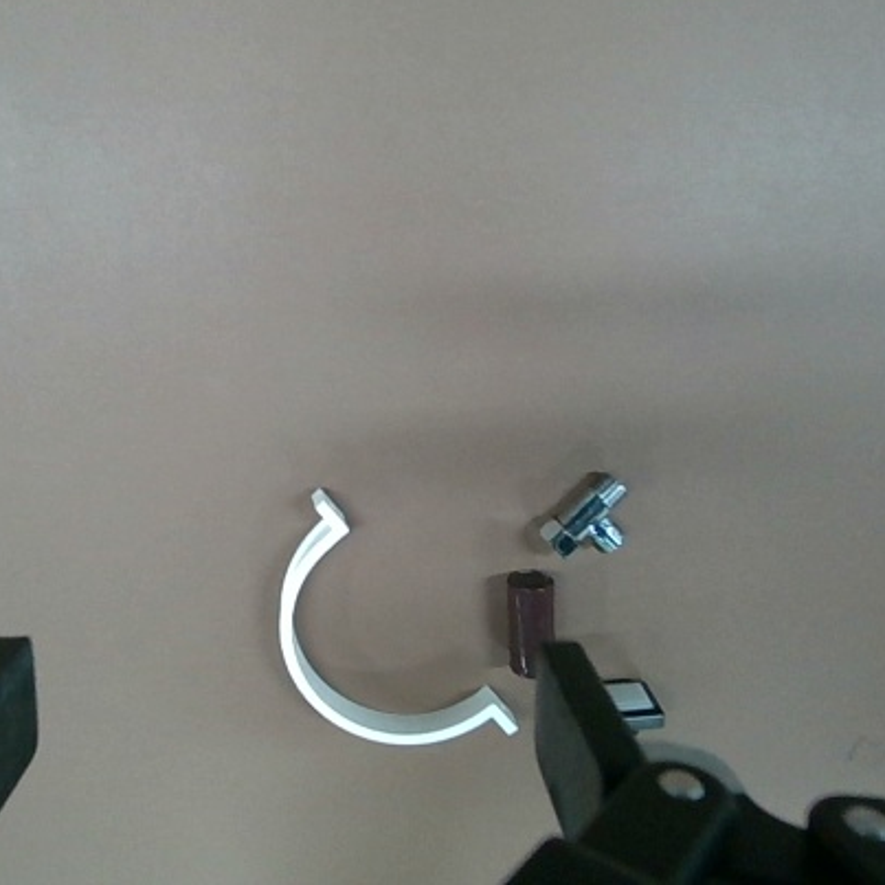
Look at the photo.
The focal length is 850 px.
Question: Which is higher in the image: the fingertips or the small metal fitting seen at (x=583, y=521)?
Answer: the small metal fitting seen at (x=583, y=521)

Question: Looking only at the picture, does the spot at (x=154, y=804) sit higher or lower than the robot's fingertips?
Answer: lower

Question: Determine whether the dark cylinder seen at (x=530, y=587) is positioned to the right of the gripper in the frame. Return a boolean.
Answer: true

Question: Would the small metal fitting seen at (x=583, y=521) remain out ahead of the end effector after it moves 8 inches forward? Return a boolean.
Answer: true

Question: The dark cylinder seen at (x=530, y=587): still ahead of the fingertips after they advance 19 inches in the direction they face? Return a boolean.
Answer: false

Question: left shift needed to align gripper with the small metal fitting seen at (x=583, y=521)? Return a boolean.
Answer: false

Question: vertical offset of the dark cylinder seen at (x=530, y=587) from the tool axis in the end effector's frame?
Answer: down 4.1 inches

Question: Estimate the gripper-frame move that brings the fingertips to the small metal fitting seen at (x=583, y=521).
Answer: right 6.3 inches / down 2.5 inches / forward 14.0 inches

